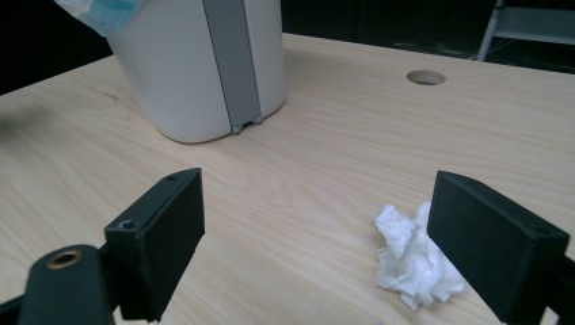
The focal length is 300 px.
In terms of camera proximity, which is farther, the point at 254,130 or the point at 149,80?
the point at 254,130

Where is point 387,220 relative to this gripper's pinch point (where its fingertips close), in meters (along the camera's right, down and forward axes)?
(0.052, 0.029, 0.068)

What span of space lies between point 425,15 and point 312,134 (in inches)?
85.48

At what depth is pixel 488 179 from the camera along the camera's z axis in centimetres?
24.6

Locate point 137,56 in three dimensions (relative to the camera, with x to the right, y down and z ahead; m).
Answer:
(-0.132, -0.094, 0.258)

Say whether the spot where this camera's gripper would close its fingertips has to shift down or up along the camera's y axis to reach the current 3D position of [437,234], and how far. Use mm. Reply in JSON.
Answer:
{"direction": "down", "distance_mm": 17}

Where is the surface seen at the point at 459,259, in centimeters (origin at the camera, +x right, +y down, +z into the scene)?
(5.1, 2.9, 8.6)

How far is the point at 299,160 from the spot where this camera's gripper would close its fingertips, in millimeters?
173

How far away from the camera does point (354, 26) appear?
152.3 centimetres

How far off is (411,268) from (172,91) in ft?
0.807

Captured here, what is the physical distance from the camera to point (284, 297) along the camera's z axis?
0.184 meters

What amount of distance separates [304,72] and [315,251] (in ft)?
1.006

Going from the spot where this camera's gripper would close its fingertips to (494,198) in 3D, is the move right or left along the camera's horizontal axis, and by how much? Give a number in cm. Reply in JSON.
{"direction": "right", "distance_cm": 4.6}

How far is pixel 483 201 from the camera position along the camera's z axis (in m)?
0.078

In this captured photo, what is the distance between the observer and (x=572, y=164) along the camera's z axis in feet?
0.822

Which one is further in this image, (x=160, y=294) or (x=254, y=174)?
(x=254, y=174)

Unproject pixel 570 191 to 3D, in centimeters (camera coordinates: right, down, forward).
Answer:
(22.1, 2.3, 22.9)

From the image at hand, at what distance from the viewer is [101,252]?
0.064 m

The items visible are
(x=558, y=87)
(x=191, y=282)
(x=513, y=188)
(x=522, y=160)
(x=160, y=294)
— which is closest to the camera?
(x=160, y=294)

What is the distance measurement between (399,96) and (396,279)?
25.2cm

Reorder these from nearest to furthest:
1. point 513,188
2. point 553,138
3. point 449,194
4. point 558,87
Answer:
point 449,194 → point 513,188 → point 553,138 → point 558,87

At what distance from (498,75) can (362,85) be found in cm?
17.9

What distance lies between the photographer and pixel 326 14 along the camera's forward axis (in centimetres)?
154.8

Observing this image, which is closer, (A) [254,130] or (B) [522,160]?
(B) [522,160]

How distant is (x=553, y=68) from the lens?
176.4 cm

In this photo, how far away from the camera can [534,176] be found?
0.797 feet

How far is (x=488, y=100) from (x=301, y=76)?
238 millimetres
